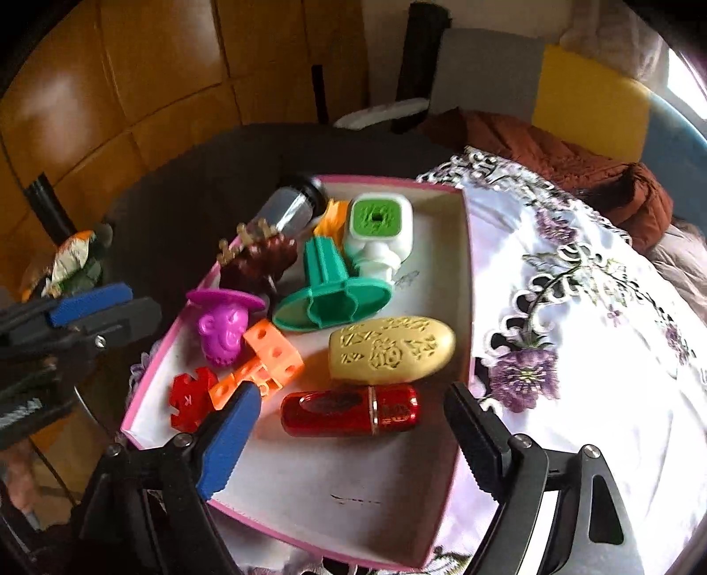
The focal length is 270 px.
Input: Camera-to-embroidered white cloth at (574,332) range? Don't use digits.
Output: six inches
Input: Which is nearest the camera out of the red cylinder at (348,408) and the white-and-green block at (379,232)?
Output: the red cylinder
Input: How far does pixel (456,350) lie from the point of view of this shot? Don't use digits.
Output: six inches
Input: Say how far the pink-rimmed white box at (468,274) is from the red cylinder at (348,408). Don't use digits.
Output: five inches
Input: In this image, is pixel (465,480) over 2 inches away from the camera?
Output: yep
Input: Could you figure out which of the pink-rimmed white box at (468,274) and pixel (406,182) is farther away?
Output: pixel (406,182)
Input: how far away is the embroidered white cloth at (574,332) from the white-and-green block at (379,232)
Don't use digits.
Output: seven inches
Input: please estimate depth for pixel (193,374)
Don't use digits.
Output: seven inches
